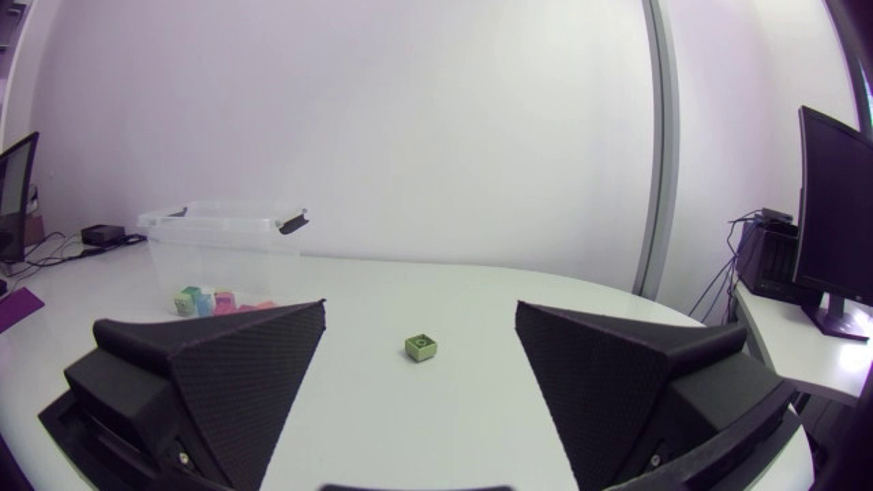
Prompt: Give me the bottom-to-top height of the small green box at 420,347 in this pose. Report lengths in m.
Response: It's 0.024 meters tall.

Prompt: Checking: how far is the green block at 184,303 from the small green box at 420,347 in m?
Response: They're about 0.401 meters apart.

